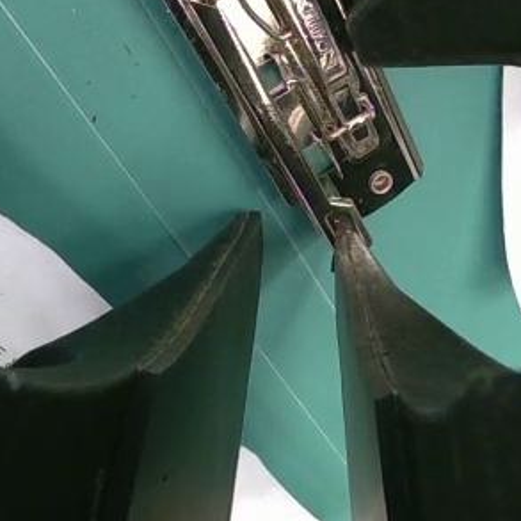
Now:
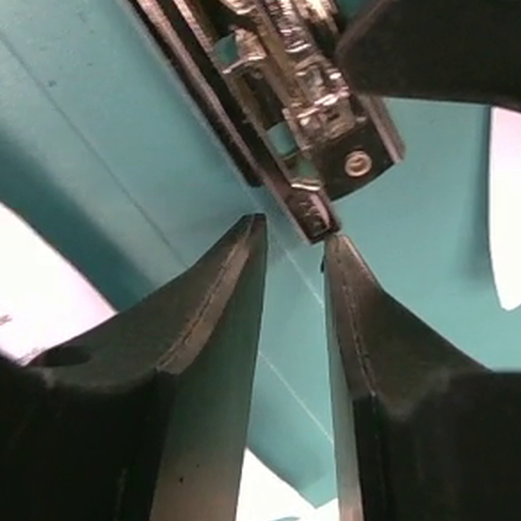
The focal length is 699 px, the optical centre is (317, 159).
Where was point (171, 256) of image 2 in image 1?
hidden
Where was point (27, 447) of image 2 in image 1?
on the gripper
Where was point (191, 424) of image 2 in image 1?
on the gripper
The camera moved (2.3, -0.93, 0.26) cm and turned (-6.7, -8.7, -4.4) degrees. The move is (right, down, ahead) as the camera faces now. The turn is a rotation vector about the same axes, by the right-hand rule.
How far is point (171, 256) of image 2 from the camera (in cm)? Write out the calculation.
Match in image 1: hidden, so can't triangulate
Estimated depth ≈ 15.6 cm
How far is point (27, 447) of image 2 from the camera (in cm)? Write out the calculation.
Match in image 1: it moves with the camera, so can't triangulate
Estimated depth ≈ 4.2 cm
